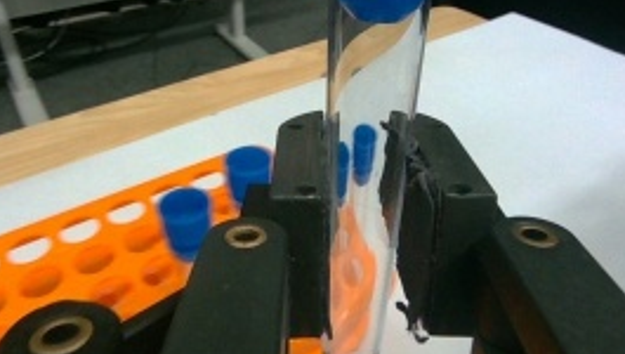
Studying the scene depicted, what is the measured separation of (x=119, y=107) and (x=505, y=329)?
43.6 centimetres

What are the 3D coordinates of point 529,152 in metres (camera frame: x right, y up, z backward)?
(0.163, 0.019, -0.385)

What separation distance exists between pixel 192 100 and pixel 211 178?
0.21 m

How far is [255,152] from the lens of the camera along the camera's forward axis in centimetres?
17.3

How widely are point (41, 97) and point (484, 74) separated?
4.962 feet

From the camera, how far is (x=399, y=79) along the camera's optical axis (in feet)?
0.22

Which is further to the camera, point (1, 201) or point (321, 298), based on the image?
point (1, 201)

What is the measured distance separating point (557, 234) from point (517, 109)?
0.39 meters

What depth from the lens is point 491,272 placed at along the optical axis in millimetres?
72

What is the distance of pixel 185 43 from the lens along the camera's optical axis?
6.268 ft

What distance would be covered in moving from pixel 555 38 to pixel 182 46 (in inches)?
62.47

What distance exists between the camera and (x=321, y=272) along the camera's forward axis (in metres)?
0.08

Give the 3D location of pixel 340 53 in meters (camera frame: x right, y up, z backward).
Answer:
(0.004, 0.016, -0.065)

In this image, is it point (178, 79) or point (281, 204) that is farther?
point (178, 79)

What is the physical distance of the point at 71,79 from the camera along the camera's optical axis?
1.69m

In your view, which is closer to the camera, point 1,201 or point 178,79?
point 1,201

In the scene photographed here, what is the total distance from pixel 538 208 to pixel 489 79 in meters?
0.18

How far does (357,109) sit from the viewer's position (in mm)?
69

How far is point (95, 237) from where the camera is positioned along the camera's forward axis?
0.24 metres

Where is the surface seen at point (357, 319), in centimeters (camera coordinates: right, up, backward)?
(0.8, -2.5, -9.3)

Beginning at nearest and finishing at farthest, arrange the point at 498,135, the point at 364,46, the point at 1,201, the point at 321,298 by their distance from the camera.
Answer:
the point at 364,46 → the point at 321,298 → the point at 1,201 → the point at 498,135

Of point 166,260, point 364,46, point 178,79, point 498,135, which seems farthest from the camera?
point 178,79

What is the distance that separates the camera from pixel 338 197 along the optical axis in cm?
7.9
